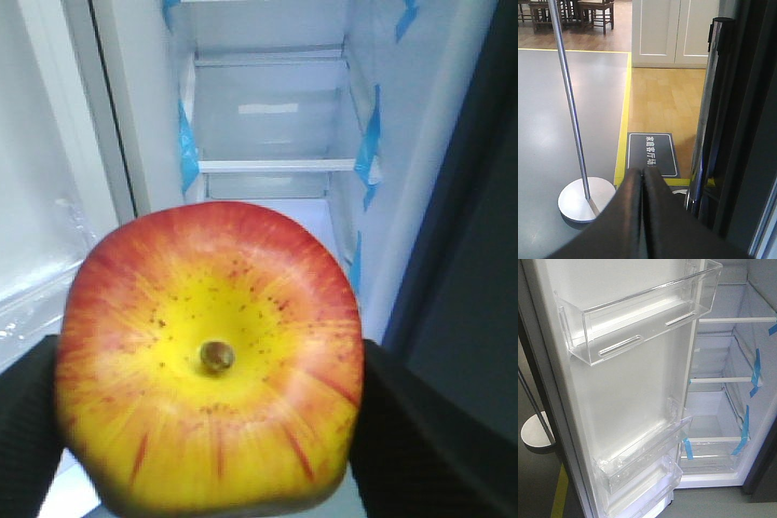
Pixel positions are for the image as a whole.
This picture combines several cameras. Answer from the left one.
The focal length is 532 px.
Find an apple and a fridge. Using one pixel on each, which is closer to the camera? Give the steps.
Apple: at (209, 356), depth ≈ 9.6 cm
Fridge: at (269, 119), depth ≈ 110.9 cm
Compare the depths: 9.6 < 110.9
Answer: apple
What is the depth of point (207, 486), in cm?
8.8
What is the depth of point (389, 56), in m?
0.72
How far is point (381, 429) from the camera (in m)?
0.09
